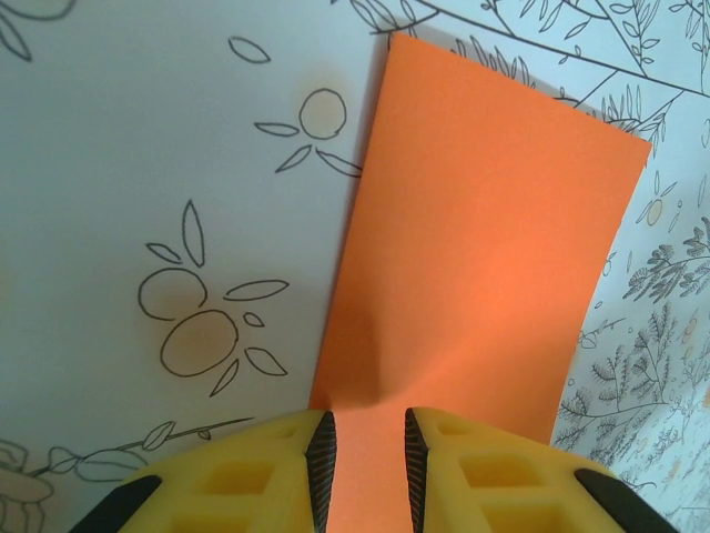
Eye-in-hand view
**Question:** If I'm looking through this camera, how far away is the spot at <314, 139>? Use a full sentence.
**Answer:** The spot at <314, 139> is at a depth of 70 millimeters.

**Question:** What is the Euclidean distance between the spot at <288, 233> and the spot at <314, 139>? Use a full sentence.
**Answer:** Between the spot at <288, 233> and the spot at <314, 139>, the distance is 16 millimeters.

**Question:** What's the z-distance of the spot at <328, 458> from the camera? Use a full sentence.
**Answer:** The range from the camera to the spot at <328, 458> is 84 millimeters.

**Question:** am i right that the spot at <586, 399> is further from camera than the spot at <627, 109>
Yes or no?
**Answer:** yes

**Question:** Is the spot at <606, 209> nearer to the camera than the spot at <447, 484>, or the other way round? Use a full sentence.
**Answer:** Of the two, the spot at <447, 484> and the spot at <606, 209>, the one nearest the camera is the spot at <447, 484>.

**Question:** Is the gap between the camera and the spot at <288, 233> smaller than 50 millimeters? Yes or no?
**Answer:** no

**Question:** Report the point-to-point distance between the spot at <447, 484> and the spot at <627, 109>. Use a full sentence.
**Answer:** The real-world distance between the spot at <447, 484> and the spot at <627, 109> is approximately 111 millimeters.

